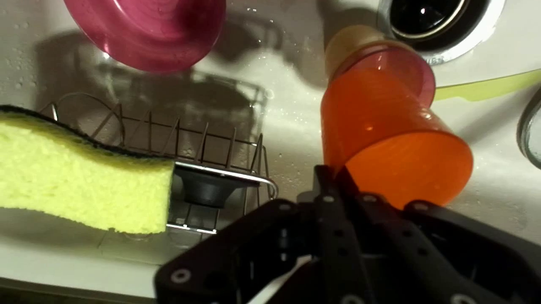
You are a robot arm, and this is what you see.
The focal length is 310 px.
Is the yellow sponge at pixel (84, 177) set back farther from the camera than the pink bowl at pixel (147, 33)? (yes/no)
no
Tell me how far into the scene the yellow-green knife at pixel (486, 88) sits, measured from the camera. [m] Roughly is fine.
0.33 m
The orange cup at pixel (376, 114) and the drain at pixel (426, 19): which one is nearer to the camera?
the orange cup
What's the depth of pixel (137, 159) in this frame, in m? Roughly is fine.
0.19 m
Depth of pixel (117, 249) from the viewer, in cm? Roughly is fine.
22 cm
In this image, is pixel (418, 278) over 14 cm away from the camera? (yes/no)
no
